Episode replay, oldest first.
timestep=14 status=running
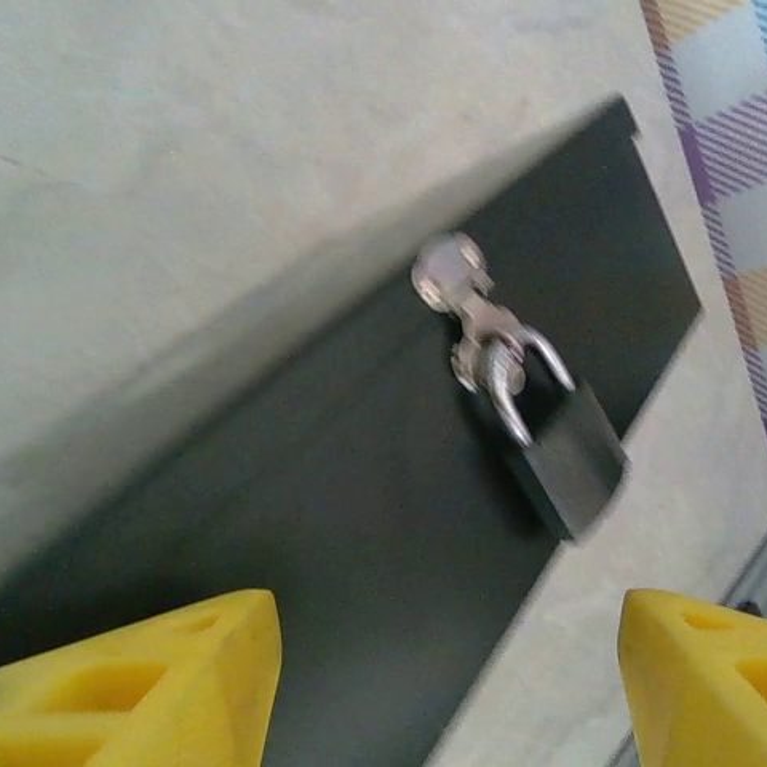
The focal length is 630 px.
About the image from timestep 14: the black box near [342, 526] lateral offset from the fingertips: 0.021m left
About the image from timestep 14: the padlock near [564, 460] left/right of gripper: right
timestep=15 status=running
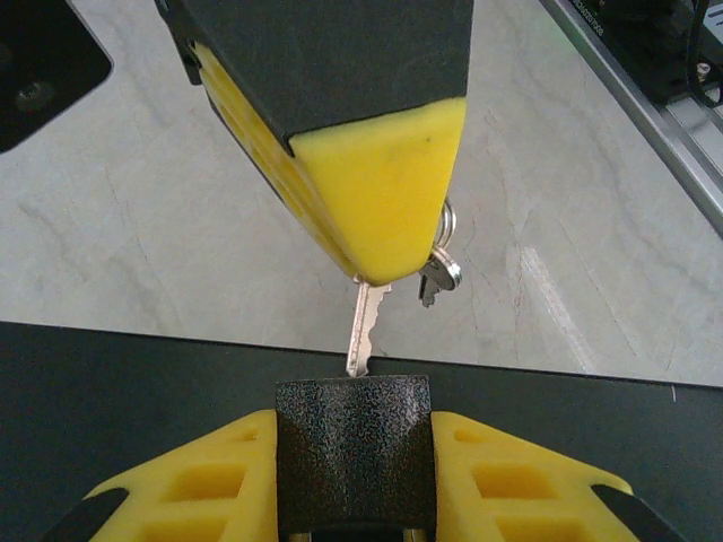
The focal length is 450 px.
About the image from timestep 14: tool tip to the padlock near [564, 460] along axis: 0.060m
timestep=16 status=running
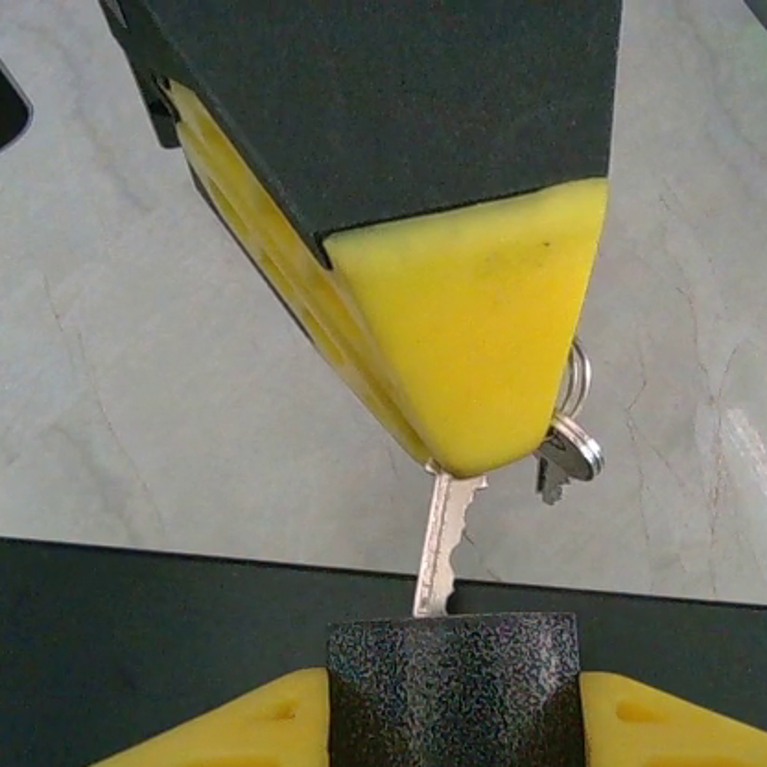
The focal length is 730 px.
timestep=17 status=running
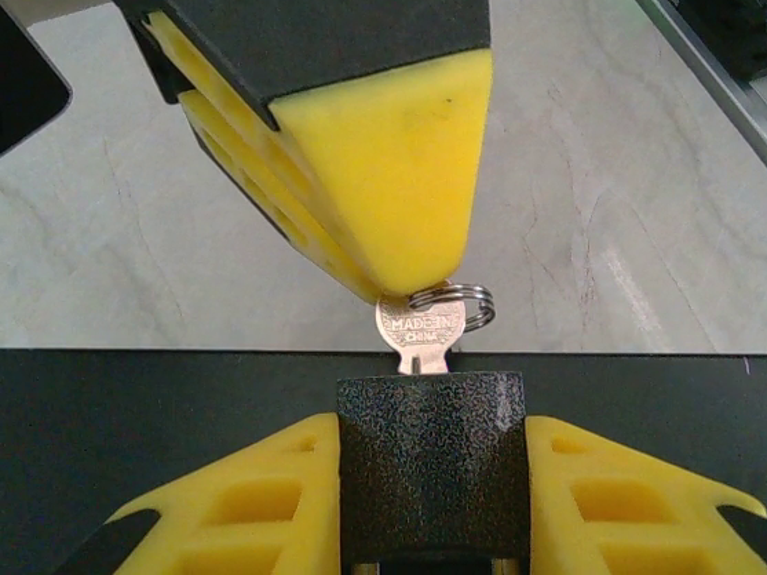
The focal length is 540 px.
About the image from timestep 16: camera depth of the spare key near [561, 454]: 0.111m
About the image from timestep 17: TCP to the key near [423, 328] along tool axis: 0.015m
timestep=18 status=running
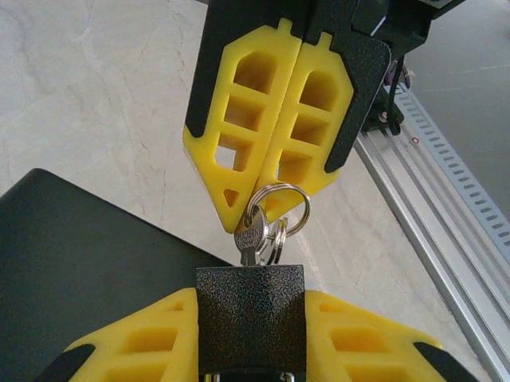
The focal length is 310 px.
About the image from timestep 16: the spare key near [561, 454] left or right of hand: right
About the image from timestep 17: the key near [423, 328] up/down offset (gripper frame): 0.015m up
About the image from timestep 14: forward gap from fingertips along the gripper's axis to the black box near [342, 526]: 0.030m
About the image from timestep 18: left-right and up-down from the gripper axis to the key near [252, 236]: 0.000m left; 0.015m up
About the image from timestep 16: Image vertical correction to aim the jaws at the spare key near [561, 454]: up
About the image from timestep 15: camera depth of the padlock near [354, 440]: 0.078m
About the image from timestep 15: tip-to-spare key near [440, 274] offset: 0.020m right; 0.024m up; 0.030m forward
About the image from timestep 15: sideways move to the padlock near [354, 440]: 0.001m left
